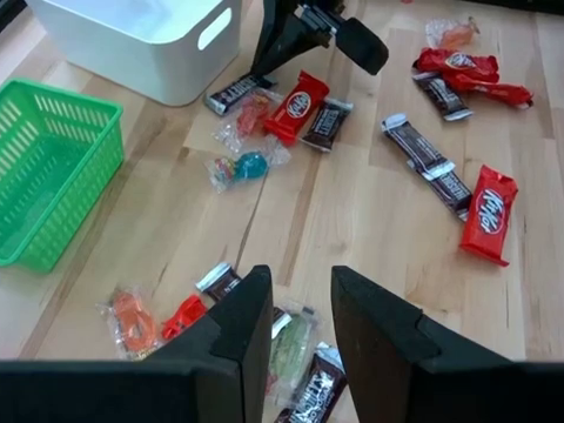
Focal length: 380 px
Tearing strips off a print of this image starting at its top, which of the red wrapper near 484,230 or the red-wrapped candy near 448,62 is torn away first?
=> the red-wrapped candy
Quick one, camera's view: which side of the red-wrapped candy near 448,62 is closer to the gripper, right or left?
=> left
